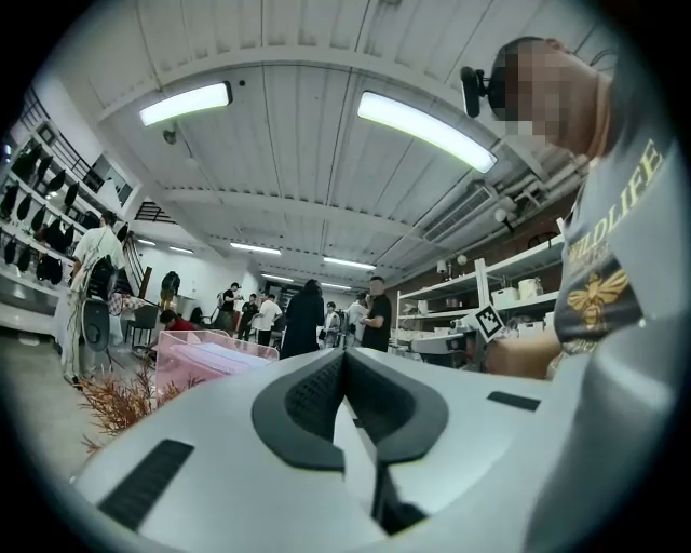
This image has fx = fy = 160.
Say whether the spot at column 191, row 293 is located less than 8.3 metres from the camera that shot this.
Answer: Yes.
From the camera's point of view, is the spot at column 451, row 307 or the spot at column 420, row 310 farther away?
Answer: The farther one is the spot at column 420, row 310.
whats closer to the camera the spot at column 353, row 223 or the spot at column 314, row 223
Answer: The spot at column 353, row 223 is in front.
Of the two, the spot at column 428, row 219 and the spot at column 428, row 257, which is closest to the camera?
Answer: Should be the spot at column 428, row 219.
